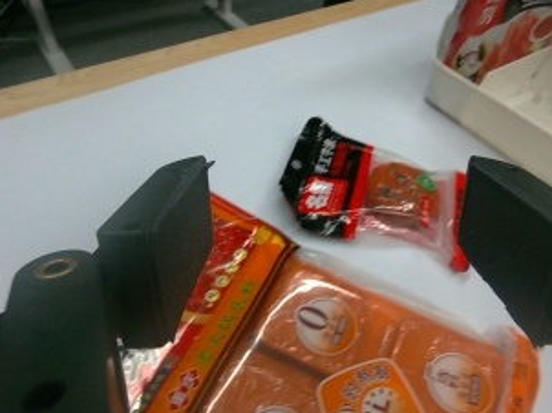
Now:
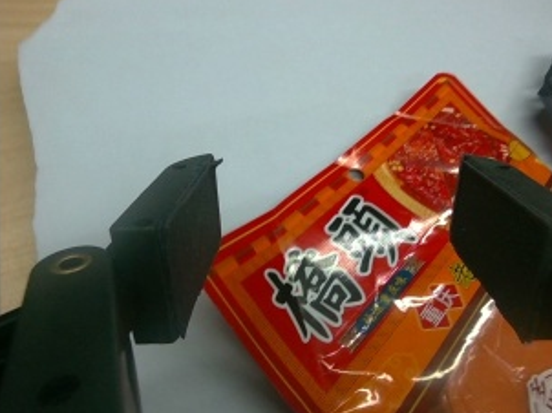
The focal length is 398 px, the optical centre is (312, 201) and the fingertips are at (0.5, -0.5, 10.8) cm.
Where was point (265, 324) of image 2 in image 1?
out of view
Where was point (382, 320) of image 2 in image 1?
out of view
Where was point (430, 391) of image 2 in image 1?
out of view
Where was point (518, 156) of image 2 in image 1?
[260, 241]
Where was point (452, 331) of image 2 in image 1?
[190, 407]
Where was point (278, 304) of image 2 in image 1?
out of view
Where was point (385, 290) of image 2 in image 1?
[148, 388]
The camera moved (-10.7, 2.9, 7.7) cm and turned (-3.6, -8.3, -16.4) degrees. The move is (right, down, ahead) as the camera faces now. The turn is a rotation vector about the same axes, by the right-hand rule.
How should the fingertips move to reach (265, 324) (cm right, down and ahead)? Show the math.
Same point in image 1: out of view, so can't triangulate
Estimated depth ≈ 13.0 cm
Right of the camera = (x - centre x) · depth / focal length = (265 - 312) · 13.0 / 398 = -1.5 cm
Down from the camera = (y - centre y) · depth / focal length = (324 - 201) · 13.0 / 398 = 4.0 cm
Offset = (right, down, depth) - fingertips = (-1.5, 4.0, 13.0) - (0.5, -0.5, 10.8) = (-2.0, 4.5, 2.2) cm
Between the fingers? no
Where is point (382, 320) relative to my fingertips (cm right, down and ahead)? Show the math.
Same point in image 1: out of view, so can't triangulate
Estimated depth ≈ 14.2 cm
Right of the camera = (x - centre x) · depth / focal length = (382 - 312) · 14.2 / 398 = 2.5 cm
Down from the camera = (y - centre y) · depth / focal length = (320 - 201) · 14.2 / 398 = 4.2 cm
Offset = (right, down, depth) - fingertips = (2.5, 4.2, 14.2) - (0.5, -0.5, 10.8) = (2.0, 4.7, 3.4) cm
Between the fingers? no
